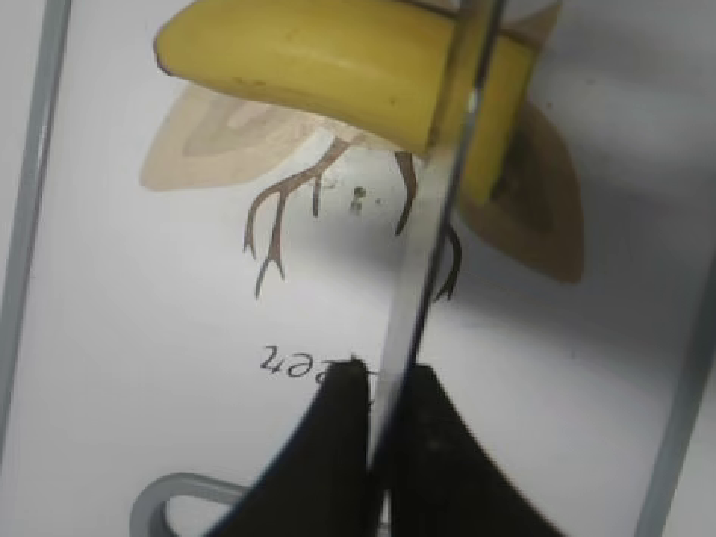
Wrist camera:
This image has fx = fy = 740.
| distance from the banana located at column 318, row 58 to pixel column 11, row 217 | 5 in. |
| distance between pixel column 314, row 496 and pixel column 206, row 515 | 8 in. |
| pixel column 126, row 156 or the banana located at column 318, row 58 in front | The banana located at column 318, row 58. |
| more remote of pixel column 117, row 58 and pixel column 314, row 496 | Pixel column 117, row 58. |
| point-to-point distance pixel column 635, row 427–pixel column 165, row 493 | 6 in. |
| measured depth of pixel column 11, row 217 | 9 in. |
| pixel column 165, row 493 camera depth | 10 in. |
